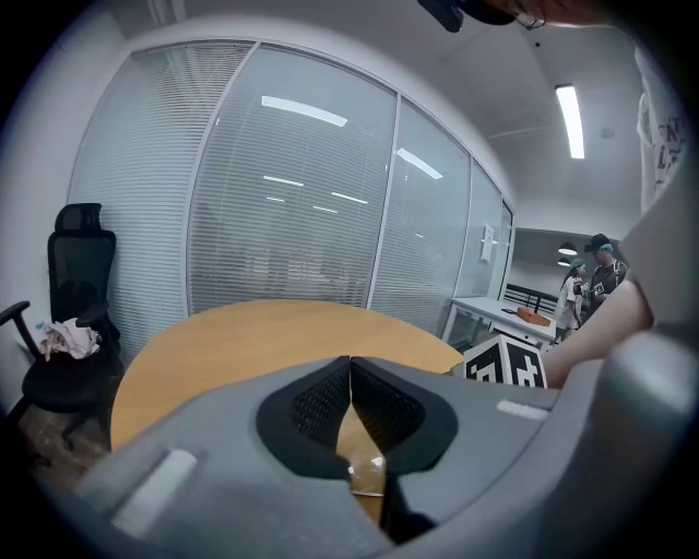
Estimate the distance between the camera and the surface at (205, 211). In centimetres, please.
The camera is 64.5 centimetres from the surface at (205, 211).
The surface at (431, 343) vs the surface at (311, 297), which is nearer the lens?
The surface at (431, 343), it seems.
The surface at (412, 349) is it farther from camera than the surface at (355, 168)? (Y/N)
N.
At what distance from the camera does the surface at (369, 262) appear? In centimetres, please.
That's 109.8 centimetres.
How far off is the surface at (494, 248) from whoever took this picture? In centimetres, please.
201.4 centimetres.
